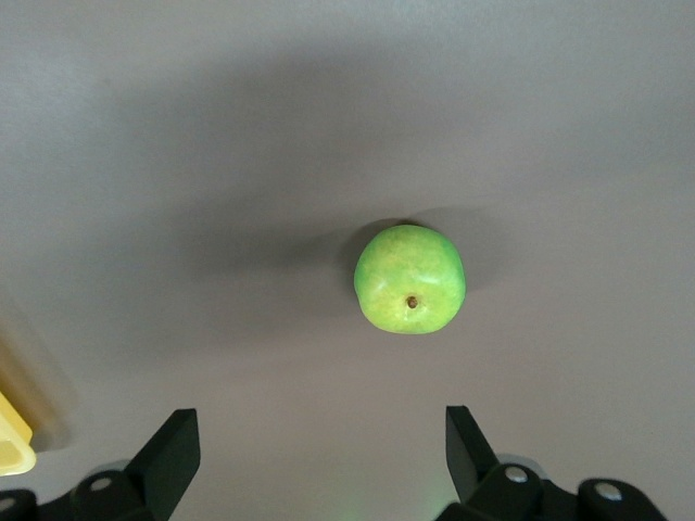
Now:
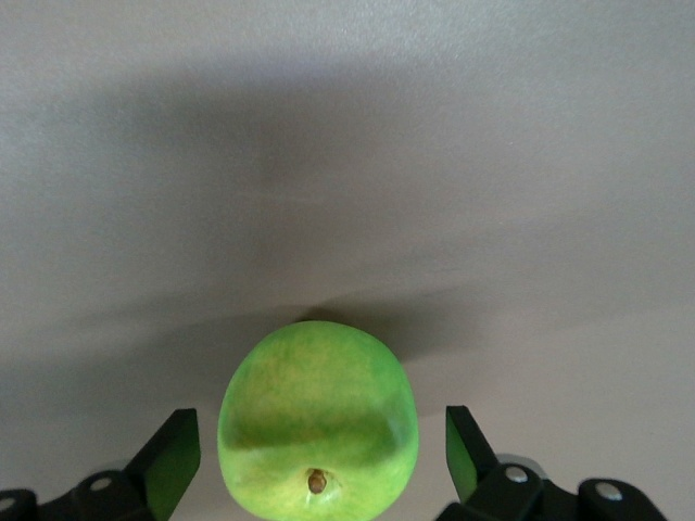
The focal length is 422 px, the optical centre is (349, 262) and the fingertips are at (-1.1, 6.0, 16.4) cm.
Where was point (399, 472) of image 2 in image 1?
[456, 296]
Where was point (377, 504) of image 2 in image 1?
[445, 315]
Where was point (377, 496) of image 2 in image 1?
[444, 309]
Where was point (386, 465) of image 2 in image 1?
[449, 290]
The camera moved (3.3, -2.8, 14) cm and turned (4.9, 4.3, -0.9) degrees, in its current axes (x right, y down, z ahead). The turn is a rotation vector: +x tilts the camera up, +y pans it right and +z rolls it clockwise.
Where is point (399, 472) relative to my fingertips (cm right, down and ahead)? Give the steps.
Match in image 1: (456, 296)
Lens distortion: small
Without the rotation = (456, 296) rotated by (-4.9, -4.3, 0.9) degrees = (423, 333)
Shift in y = 333 − 472 = -139 px
Pixels from centre = 333 − 262 = 71 px
Depth = (focal length × move down − pixels from centre × move ahead) / shift = (422 × (-2.8) − 71 × 14) / (-139) = (-1181.6 − 994) / (-139) = -2175.6 / (-139) = 15.7 cm
Right of the camera = (x − centre x) × depth / focal length = (399 − 349) × 15.7 / 422 = 1.9 cm
Down from the camera = (y − centre y) × depth / focal length = (472 − 262) × 15.7 / 422 = 7.8 cm
Offset = (right, down, depth) − fingertips = (1.9, 7.8, 15.7) − (-1.1, 6.0, 16.4) = (3.0, 1.8, -0.7) cm
Is that point where the fingertips would close? no
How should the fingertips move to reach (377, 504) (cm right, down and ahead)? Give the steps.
Match in image 1: (445, 315)
Lens distortion: small
Without the rotation = (445, 315) rotated by (-4.9, -4.3, 0.9) degrees = (412, 352)
Shift in y = 352 − 504 = -152 px
Pixels from centre = 352 − 262 = 90 px
Depth = (focal length × move down − pixels from centre × move ahead) / shift = (422 × (-2.8) − 90 × 14) / (-152) = (-1181.6 − 1260) / (-152) = -2441.6 / (-152) = 16.1 cm
Right of the camera = (x − centre x) × depth / focal length = (377 − 349) × 16.1 / 422 = 1.1 cm
Down from the camera = (y − centre y) × depth / focal length = (504 − 262) × 16.1 / 422 = 9.2 cm
Offset = (right, down, depth) − fingertips = (1.1, 9.2, 16.1) − (-1.1, 6.0, 16.4) = (2.2, 3.2, -0.3) cm
Is that point where the fingertips would close? no
